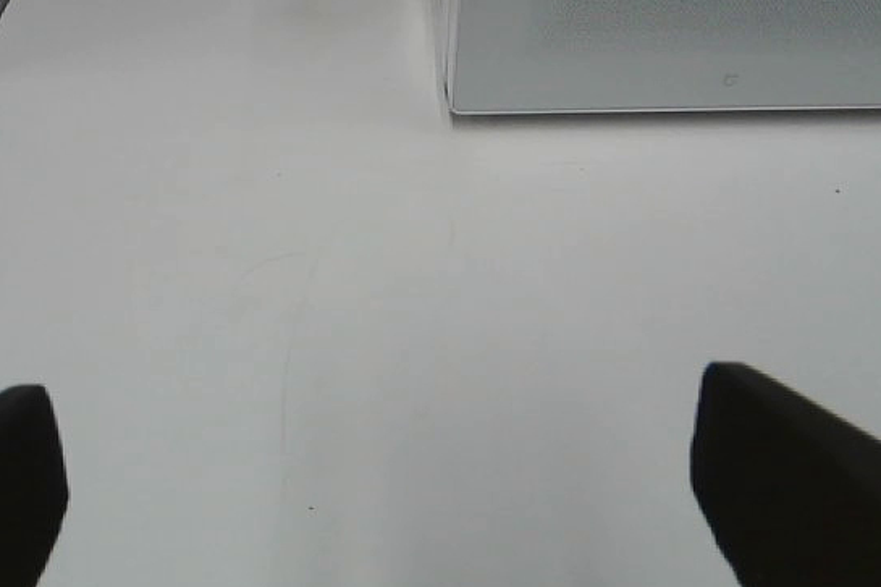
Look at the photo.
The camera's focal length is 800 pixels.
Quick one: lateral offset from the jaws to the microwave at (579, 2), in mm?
122 mm right.
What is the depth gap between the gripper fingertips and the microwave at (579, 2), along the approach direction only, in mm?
385 mm.
